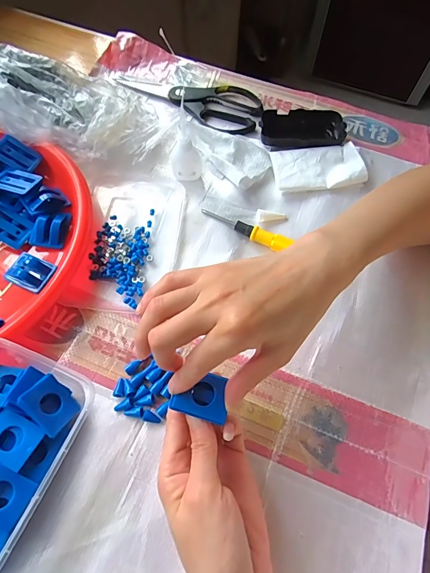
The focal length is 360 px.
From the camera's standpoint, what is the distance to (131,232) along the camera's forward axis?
40.1 cm

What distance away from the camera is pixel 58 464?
0.29 metres

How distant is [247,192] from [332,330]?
189mm

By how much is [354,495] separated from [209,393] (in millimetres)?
150

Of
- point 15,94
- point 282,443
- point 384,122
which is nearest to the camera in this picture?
point 282,443

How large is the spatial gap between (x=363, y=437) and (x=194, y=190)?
313mm

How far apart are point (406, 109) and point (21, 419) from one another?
2024mm

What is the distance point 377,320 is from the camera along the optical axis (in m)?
0.37

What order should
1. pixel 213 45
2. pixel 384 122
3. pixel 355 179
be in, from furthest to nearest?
pixel 213 45 → pixel 384 122 → pixel 355 179

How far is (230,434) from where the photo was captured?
28.3cm

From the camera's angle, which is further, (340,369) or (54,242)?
(54,242)

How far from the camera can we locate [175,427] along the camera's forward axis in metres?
0.29

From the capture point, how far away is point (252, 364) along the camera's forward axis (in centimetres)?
26.8

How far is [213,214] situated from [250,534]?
295 millimetres

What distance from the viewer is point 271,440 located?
12.81 inches

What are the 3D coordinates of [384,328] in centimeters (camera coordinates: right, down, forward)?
(17.5, 4.1, 36.6)

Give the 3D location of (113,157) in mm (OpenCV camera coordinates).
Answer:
(-123, -161, 429)

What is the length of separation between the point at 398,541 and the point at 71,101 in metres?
0.54

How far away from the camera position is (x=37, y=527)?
11.98 inches

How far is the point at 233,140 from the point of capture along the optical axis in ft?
1.42

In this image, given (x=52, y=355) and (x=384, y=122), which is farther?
(x=384, y=122)

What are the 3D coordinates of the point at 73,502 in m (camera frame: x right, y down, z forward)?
(-0.112, 0.170, 0.309)

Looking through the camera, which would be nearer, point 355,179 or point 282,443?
point 282,443
